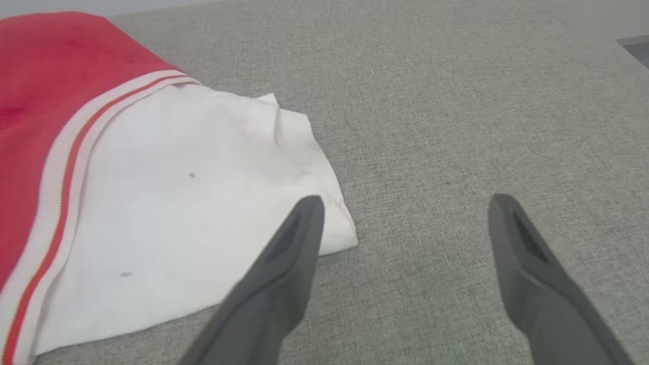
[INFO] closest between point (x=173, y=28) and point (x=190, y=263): point (x=190, y=263)
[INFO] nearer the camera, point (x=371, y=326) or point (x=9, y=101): point (x=371, y=326)
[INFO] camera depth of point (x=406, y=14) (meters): 0.290
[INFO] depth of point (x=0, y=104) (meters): 0.206
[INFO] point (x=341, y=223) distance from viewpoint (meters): 0.174
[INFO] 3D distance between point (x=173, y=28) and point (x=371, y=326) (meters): 0.266
